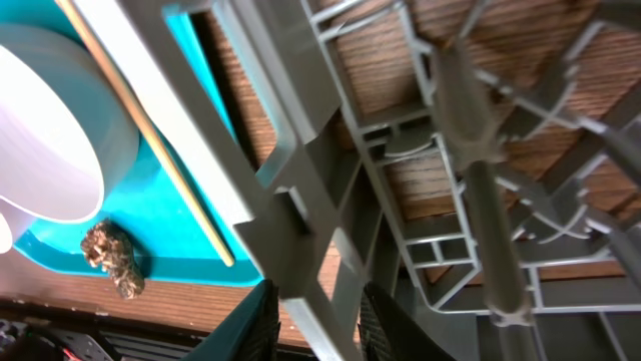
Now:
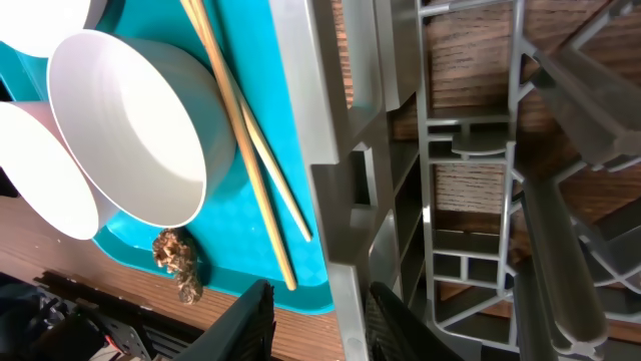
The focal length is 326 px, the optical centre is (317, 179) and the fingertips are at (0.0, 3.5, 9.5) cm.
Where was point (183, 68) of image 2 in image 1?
[56, 52]
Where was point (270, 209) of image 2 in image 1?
[190, 190]
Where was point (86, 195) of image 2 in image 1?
out of view
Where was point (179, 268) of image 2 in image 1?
[113, 264]
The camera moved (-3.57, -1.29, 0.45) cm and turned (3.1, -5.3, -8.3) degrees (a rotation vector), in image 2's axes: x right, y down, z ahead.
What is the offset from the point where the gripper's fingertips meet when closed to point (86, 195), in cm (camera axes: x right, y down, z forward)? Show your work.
Same point in image 1: out of view, so can't triangulate
Estimated depth ≈ 23.6 cm
Right of the camera ≈ -16.9 cm
Down from the camera ≈ 1.2 cm
Offset = (right, down, depth) - fingertips = (-16.9, 1.2, 23.6) - (0.0, 3.5, 9.5) = (-16.9, -2.3, 14.1) cm
Between the fingers? no
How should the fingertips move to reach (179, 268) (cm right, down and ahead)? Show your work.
Same point in image 1: (113, 264)
Lens distortion: small
Corrected for the turn = (113, 264) rotated by (-3.1, 5.3, 8.3) degrees = (140, 251)
Parallax in x = 140 - 179 = -39 px
Pixels from centre = 140 - 317 = -177 px
Depth = (focal length * move right - pixels from centre * move ahead) / parallax = (326 * (-3.57) - (-177) * 0.45) / (-39) = (-1163.82 - (-79.65)) / (-39) = -1084.17 / (-39) = 27.8 cm
Right of the camera = (x - centre x) * depth / focal length = (179 - 317) * 27.8 / 326 = -11.8 cm
Down from the camera = (y - centre y) * depth / focal length = (268 - 179) * 27.8 / 326 = 7.6 cm
Offset = (right, down, depth) - fingertips = (-11.8, 7.6, 27.8) - (0.0, 3.5, 9.5) = (-11.8, 4.1, 18.3) cm
Between the fingers? no
